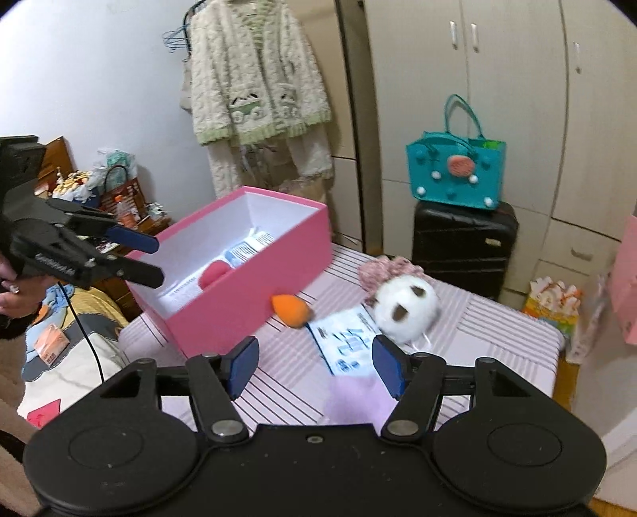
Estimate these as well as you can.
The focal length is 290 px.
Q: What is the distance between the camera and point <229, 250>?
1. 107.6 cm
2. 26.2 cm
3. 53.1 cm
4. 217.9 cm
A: 3.
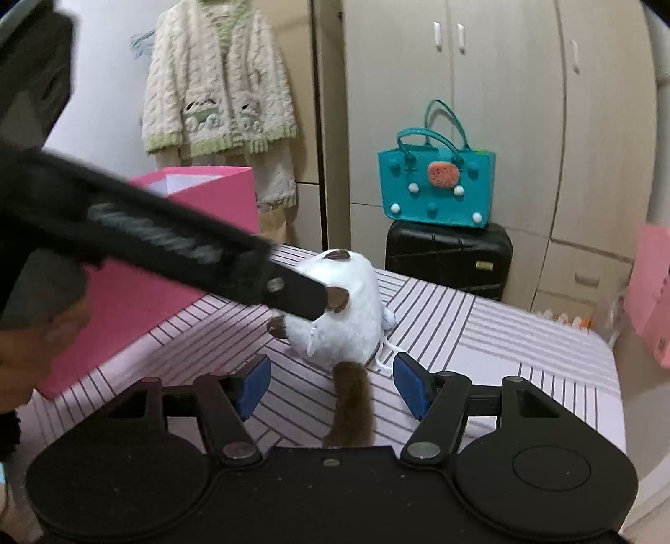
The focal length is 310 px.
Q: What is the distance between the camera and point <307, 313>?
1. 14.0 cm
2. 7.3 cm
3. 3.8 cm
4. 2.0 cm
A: 1.
